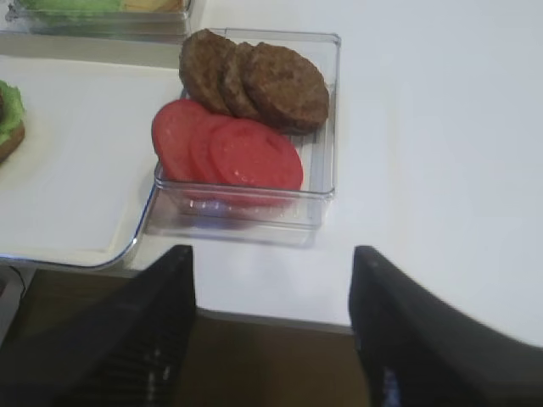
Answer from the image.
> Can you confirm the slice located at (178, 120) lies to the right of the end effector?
no
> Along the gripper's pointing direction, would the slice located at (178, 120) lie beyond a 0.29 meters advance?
no
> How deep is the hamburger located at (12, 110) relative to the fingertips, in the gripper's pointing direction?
27 centimeters
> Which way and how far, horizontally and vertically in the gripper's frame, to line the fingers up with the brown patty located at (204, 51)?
left by 6 centimeters; up by 5 centimeters
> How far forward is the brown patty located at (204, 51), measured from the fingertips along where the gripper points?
29 centimeters
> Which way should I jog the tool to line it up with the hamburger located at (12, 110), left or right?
left
